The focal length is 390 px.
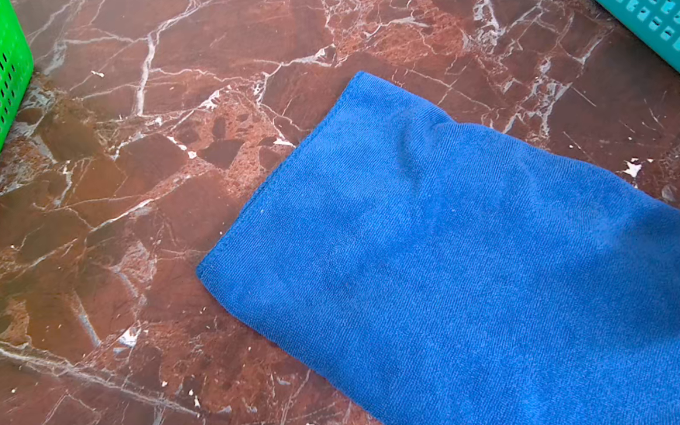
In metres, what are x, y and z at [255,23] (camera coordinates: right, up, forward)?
(-0.073, 0.148, 0.328)

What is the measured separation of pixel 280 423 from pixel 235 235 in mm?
98

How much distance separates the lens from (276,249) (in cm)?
22.8

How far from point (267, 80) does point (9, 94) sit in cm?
18.3

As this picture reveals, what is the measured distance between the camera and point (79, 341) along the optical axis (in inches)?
7.92

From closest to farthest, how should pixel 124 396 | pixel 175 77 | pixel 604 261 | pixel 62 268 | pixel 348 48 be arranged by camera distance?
pixel 124 396 → pixel 62 268 → pixel 604 261 → pixel 175 77 → pixel 348 48

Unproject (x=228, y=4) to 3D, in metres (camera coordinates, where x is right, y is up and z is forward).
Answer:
(-0.098, 0.167, 0.336)

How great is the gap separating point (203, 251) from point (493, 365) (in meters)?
0.173

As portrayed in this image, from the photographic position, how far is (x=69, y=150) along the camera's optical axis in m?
0.256

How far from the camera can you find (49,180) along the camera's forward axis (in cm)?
24.4

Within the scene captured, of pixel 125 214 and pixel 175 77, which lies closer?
pixel 125 214

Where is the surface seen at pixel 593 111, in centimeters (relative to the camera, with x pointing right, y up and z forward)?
(17.4, 6.5, 31.5)

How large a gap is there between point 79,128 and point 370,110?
21.2 centimetres

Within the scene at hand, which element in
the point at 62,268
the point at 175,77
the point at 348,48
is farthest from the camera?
the point at 348,48

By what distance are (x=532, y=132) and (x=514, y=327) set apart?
13.7 centimetres

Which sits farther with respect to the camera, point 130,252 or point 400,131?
point 400,131

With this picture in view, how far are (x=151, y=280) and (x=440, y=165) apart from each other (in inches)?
7.59

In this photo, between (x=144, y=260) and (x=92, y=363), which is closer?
(x=92, y=363)

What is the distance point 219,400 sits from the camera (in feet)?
0.652

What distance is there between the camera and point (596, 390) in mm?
221

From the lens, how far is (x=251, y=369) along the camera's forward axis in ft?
0.685

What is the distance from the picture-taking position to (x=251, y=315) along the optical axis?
0.212 meters

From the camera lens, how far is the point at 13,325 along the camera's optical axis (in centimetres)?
19.9
